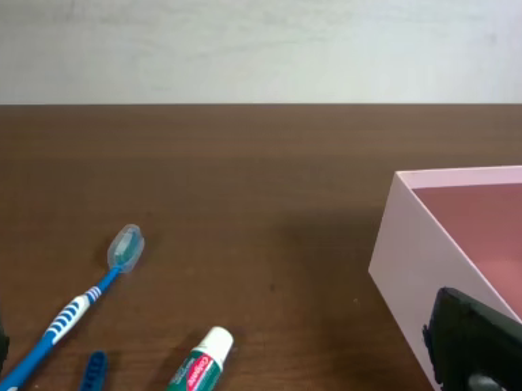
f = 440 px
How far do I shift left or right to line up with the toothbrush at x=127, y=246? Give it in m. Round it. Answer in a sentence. The horizontal offset in the image from the tool tip to the toothbrush at x=127, y=246 is 0.07 m left.
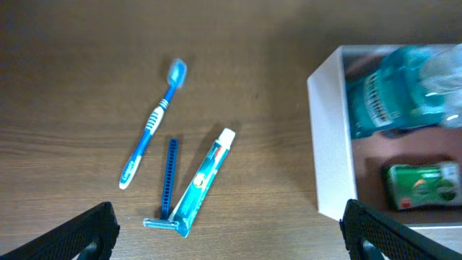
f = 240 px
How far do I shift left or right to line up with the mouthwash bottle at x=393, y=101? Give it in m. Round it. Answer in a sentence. The horizontal offset in the image from the tool tip to the mouthwash bottle at x=393, y=101 is 0.16 m right.
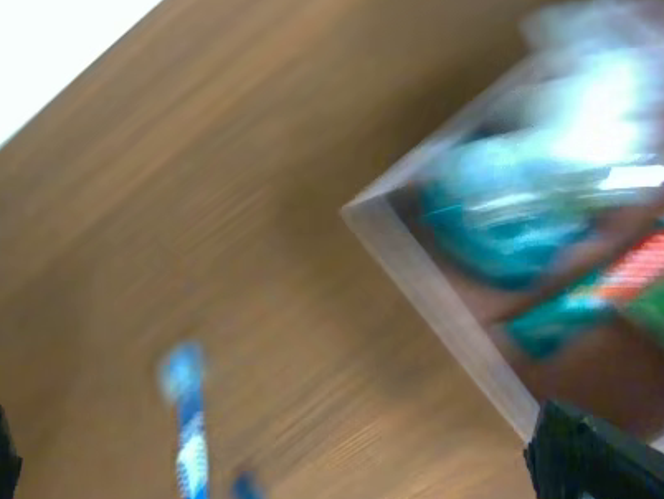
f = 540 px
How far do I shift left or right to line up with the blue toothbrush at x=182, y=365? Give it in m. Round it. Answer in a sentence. The horizontal offset in the image from the tool tip to the blue toothbrush at x=182, y=365 is 0.08 m left.
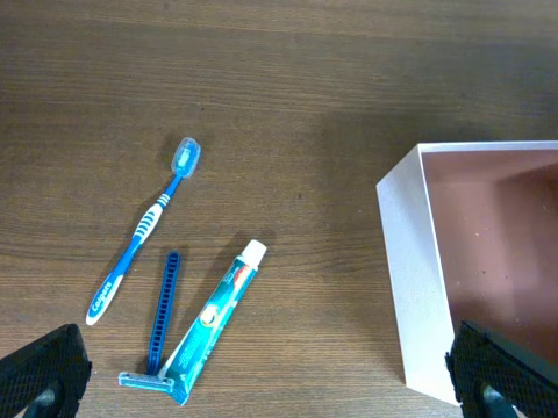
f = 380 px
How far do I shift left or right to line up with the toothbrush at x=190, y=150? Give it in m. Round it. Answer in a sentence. The horizontal offset in the image from the tool tip to the toothbrush at x=190, y=150 is 0.08 m left.
